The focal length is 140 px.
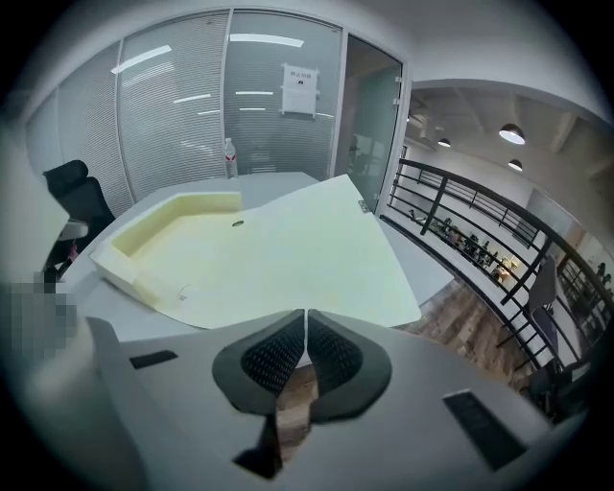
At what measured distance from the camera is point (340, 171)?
5.455 feet

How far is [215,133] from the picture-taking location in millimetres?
930

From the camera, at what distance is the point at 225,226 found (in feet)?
1.000

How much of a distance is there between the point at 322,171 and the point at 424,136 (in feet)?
13.148

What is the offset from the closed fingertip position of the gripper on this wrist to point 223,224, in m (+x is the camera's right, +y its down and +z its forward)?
(-0.195, -0.092, 0.204)

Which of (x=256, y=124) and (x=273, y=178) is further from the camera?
(x=256, y=124)

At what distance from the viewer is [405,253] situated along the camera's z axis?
0.859 feet

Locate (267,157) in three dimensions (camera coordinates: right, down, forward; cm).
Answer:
(-39.0, -78.9, 122.4)

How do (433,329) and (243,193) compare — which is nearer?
(243,193)

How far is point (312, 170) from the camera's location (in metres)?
1.438

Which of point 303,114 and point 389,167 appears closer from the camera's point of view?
point 303,114

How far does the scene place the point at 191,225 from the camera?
0.303m

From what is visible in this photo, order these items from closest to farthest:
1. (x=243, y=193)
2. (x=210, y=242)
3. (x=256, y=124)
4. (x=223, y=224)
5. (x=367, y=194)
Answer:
(x=210, y=242)
(x=223, y=224)
(x=243, y=193)
(x=256, y=124)
(x=367, y=194)

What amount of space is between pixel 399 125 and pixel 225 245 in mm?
2271

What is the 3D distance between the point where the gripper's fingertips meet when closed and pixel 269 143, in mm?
1458

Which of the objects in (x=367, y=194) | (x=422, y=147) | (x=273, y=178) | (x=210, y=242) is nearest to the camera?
(x=210, y=242)

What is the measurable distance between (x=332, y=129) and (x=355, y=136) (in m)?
0.407

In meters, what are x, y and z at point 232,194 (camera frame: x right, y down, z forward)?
(-0.199, -0.124, 0.343)

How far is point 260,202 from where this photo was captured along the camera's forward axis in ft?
1.406

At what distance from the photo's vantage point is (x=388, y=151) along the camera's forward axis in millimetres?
1634

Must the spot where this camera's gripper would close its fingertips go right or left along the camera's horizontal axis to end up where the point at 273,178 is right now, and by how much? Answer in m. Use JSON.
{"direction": "left", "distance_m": 0.180}

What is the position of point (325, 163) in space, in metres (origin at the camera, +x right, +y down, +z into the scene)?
(0.182, -0.836, 1.434)

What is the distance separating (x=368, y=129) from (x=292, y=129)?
3.289 ft

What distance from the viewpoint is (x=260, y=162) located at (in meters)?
1.228

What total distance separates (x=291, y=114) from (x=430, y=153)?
501.3cm

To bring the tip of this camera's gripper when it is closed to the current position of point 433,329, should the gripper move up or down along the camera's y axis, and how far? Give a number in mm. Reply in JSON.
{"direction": "down", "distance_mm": 574}

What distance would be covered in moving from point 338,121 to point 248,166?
989 mm
